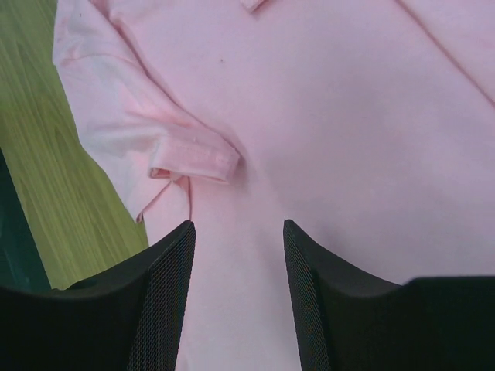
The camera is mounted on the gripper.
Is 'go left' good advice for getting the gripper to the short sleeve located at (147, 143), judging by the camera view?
yes
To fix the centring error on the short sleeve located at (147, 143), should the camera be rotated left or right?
left
